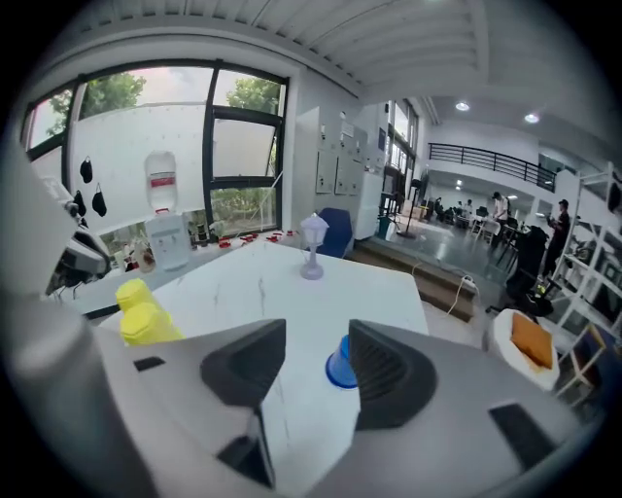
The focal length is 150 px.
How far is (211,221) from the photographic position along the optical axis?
1.46 meters

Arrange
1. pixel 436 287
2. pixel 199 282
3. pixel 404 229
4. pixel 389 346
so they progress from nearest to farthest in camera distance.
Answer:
1. pixel 389 346
2. pixel 199 282
3. pixel 436 287
4. pixel 404 229

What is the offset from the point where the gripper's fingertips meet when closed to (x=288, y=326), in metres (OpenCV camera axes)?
(-0.052, 0.110, 0.174)

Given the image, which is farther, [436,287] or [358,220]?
[358,220]

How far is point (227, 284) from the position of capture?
381 millimetres

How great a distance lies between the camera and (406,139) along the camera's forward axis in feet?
12.96

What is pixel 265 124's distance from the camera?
59.07 inches

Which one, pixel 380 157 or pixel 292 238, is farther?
pixel 380 157

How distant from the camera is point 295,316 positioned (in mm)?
307

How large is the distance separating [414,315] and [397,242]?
245.2cm

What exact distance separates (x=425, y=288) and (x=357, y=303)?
170.7cm

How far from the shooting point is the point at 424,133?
417.9 centimetres

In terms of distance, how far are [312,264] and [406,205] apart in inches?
223.50

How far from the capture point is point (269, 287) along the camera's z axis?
39.1 centimetres

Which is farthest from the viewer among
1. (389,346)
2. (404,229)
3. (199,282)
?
(404,229)

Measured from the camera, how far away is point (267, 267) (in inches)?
18.98

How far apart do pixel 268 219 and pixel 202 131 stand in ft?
4.51

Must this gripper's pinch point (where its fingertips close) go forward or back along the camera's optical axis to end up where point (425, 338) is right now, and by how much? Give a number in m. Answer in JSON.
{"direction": "back", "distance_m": 0.044}

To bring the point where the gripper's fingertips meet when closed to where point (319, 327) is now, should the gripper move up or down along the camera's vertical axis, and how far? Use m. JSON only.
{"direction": "down", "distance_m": 0.112}

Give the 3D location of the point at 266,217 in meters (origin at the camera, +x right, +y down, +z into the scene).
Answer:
(-0.713, -0.438, 2.021)

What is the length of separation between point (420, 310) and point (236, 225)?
199.1 cm

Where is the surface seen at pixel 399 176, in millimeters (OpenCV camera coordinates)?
(1911, -1637, 2905)

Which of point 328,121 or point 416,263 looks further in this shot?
point 416,263

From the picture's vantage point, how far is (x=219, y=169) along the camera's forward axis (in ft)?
4.50

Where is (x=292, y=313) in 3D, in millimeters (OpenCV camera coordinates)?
(-55, 149, 313)

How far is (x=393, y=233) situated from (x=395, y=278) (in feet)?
9.08

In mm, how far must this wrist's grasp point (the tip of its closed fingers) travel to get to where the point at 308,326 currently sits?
209
